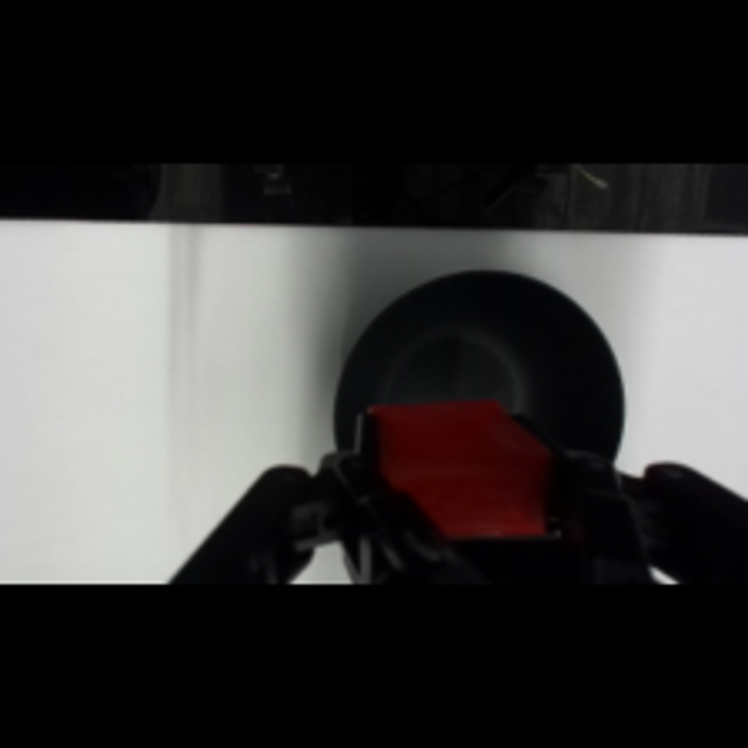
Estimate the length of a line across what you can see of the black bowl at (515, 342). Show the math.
Physical size ≈ 16.0 cm
Opposite edges: (351, 359), (614, 369)
Apparent size = √((614 − 351)² + (369 − 359)²) = 263 px
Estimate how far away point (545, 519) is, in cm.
12.1
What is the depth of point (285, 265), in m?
0.286
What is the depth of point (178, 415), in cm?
29.4
